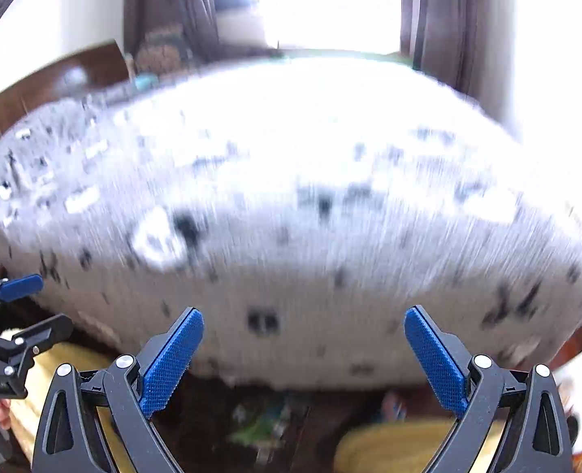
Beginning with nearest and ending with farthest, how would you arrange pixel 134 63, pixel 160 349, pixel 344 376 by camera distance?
pixel 160 349 < pixel 344 376 < pixel 134 63

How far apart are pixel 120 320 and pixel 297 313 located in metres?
0.267

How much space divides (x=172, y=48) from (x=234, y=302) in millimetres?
2003

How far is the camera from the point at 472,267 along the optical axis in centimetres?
20.0

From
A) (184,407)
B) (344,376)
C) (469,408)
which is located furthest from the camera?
(184,407)

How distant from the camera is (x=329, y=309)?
219 mm

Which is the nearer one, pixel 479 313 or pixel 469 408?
pixel 469 408

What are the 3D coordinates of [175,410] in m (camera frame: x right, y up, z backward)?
(-0.284, -0.417, -0.449)

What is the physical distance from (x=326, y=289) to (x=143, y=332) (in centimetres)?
26.1

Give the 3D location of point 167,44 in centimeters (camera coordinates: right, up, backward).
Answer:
(-94.1, 143.3, -128.9)

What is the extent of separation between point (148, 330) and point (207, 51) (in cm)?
189.6

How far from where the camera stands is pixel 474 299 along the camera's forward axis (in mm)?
189

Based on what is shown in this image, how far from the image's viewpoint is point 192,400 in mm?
467

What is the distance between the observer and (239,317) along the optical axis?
23.6cm

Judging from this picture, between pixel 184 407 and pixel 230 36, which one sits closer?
pixel 184 407

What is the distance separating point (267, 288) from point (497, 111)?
6.153ft

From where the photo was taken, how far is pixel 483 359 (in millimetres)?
62

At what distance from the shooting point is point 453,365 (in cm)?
6.7

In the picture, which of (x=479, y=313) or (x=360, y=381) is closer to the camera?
(x=479, y=313)

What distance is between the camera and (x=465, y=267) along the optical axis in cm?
20.2

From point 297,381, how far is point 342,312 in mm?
163

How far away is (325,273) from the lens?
0.217m

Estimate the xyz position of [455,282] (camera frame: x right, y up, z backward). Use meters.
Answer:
(0.155, -0.043, -0.197)
